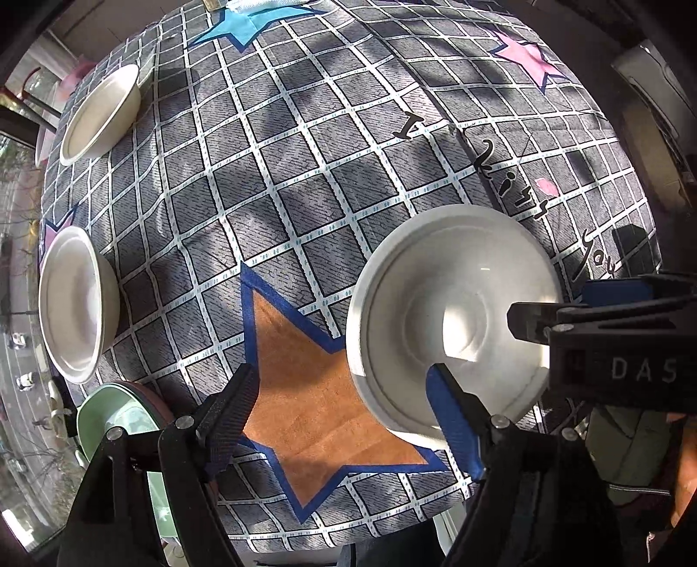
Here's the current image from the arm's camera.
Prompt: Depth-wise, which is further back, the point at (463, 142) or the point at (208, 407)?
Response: The point at (463, 142).

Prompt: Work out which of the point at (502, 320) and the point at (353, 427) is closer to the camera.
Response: The point at (502, 320).

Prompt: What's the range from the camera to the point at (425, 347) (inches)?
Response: Roughly 6.3 inches.

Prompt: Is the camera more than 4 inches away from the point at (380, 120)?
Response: Yes.

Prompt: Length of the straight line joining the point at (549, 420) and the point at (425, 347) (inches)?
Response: Roughly 6.2 inches.

